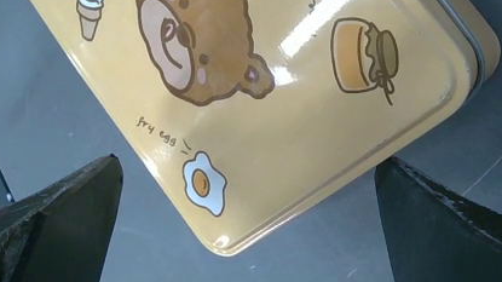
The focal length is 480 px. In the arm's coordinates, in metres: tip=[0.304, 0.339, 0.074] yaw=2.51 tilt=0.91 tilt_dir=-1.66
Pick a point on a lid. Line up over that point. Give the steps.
Lid: pixel (264, 44)
Going straight down, the gripper lands at: (256, 164)
Gap right in the image: about 0.006 m
Gap up in the image: about 0.038 m
Image right, in the arm's axes = (cos(yaw), sin(yaw)) = (cos(2.51), sin(2.51)) = (-0.807, 0.590)
Image up, in the arm's axes = (-sin(yaw), cos(yaw)) = (-0.590, -0.807)
Move = gap right * image right + gap up * image up = 0.006 * (-0.807, 0.590) + 0.038 * (-0.590, -0.807) = (-0.027, -0.027) m
Goal = tip + move = (0.304, 0.339) + (-0.027, -0.027) = (0.277, 0.312) m
Length of the move = sqrt((-0.027)^2 + (-0.027)^2) = 0.038 m
Lined up to begin with (within 0.02 m)? 0.038 >= 0.02, so no
